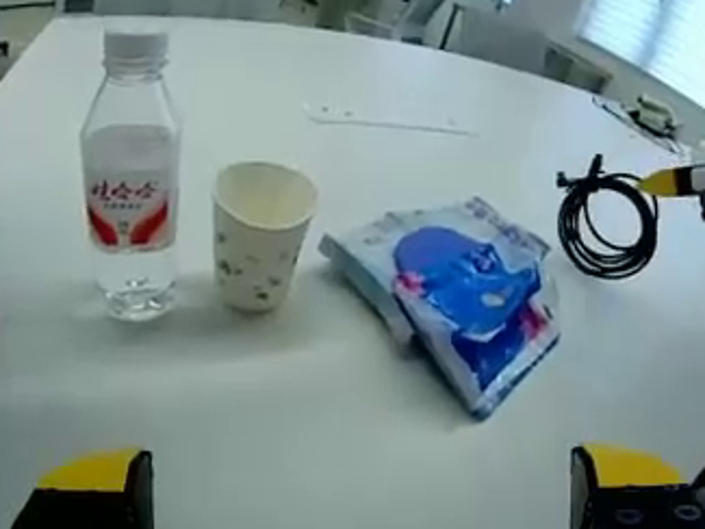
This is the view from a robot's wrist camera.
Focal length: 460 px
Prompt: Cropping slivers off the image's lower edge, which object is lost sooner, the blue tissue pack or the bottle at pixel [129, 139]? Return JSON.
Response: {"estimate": "the blue tissue pack"}

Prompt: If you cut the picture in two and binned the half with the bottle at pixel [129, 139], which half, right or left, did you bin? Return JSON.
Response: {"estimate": "left"}

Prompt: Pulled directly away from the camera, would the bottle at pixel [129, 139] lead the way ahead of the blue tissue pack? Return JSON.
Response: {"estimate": "no"}

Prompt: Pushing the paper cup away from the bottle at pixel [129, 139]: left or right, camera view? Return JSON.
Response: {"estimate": "right"}

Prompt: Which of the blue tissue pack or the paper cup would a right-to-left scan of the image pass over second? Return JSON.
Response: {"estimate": "the paper cup"}

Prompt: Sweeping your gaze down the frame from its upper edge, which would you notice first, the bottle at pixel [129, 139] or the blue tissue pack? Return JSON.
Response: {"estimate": "the bottle"}

